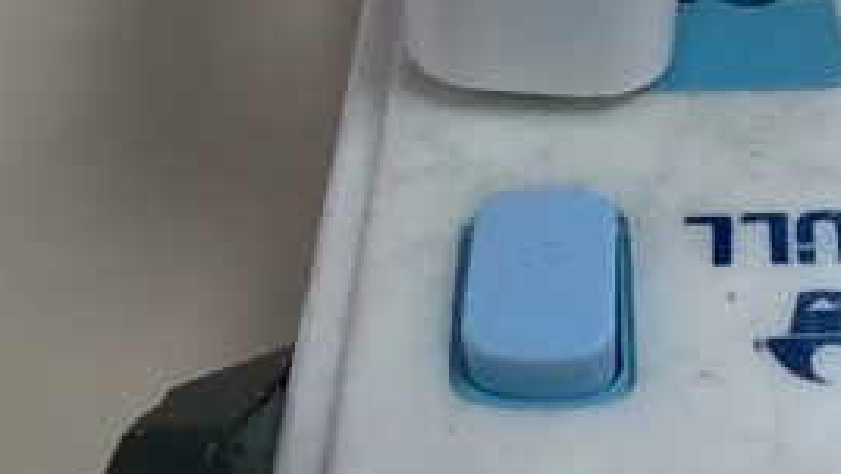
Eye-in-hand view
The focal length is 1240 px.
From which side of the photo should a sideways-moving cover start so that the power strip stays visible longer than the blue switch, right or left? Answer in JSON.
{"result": "left"}
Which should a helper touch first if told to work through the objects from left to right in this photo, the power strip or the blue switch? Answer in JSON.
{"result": "the blue switch"}
